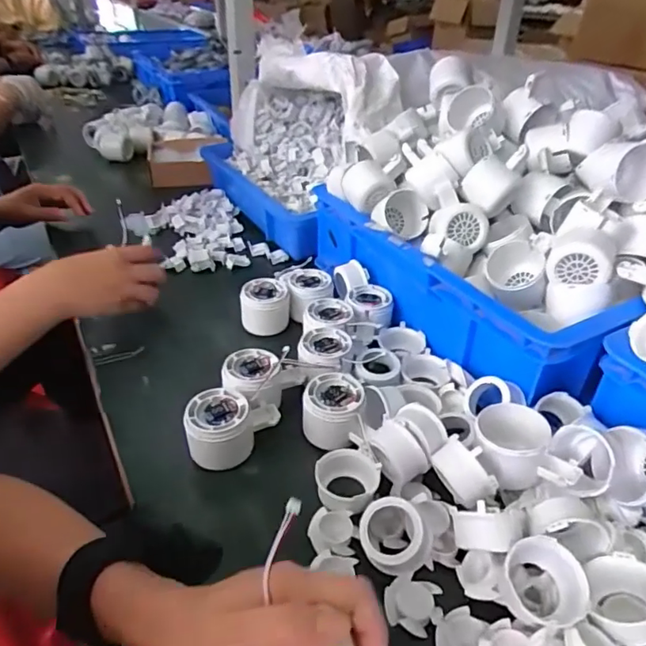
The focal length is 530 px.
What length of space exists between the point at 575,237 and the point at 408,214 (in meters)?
0.20

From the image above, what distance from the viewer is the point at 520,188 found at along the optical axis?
60.6 centimetres

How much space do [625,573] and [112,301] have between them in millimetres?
546

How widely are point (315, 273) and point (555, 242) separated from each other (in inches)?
10.99

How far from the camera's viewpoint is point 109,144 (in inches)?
43.25

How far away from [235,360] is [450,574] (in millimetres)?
266

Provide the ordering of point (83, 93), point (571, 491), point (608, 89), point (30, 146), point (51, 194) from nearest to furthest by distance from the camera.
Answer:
1. point (571, 491)
2. point (51, 194)
3. point (608, 89)
4. point (30, 146)
5. point (83, 93)

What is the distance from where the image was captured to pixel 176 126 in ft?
3.88

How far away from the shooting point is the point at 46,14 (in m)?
2.33

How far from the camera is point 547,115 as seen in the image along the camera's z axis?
0.63 m

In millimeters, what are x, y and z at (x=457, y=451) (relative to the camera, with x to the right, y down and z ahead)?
(106, 102, 415)

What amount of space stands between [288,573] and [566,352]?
1.006 feet

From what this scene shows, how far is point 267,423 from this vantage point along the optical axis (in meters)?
0.48

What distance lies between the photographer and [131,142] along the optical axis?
3.689 ft

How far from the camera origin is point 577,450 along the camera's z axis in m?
0.43

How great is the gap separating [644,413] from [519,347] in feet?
0.35

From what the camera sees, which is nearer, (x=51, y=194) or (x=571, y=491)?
(x=571, y=491)

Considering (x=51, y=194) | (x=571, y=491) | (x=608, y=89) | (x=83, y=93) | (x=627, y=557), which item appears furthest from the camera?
(x=83, y=93)

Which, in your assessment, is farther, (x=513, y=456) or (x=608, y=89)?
(x=608, y=89)

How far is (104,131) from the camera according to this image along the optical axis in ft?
3.73

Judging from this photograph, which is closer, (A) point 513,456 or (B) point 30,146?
(A) point 513,456

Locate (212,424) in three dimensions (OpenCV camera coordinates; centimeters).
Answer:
(-9.4, 8.7, 45.0)

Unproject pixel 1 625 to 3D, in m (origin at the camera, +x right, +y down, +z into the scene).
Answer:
(-0.564, 0.531, 0.923)
